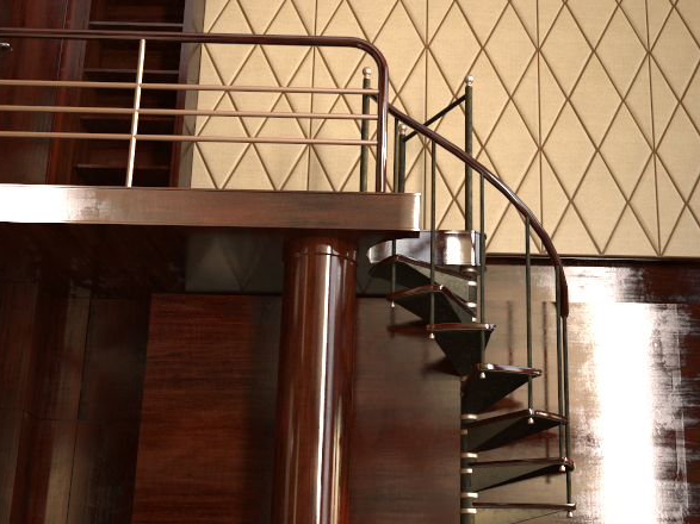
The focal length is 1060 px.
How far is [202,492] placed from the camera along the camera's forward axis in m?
4.46

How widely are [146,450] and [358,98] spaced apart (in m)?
2.21

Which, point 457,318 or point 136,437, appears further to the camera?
point 136,437

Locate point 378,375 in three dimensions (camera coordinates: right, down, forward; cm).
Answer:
(13, 50, 460)

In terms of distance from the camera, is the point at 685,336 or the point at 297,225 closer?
the point at 297,225

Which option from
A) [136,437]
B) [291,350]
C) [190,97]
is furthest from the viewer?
[190,97]

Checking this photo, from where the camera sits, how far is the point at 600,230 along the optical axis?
536 centimetres

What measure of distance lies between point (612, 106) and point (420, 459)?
7.51 feet

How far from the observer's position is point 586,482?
440 centimetres

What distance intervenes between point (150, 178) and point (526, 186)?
1912mm

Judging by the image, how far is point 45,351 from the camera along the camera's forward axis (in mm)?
5238

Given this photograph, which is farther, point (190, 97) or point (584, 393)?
point (190, 97)

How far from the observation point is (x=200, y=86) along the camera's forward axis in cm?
458

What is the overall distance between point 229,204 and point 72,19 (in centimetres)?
172

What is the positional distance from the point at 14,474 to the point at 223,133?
1988mm

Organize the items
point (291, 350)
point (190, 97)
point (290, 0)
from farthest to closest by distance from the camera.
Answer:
1. point (290, 0)
2. point (190, 97)
3. point (291, 350)

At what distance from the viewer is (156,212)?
4.36 m

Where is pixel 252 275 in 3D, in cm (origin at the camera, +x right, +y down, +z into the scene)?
(-45, 6, 492)

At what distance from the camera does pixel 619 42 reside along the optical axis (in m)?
5.71

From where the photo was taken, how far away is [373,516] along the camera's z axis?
4398 mm

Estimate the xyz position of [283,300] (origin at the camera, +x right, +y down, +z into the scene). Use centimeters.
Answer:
(-27, 16, 441)

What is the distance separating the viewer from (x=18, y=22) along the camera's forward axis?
5.37 m

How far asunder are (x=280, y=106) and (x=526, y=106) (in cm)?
130
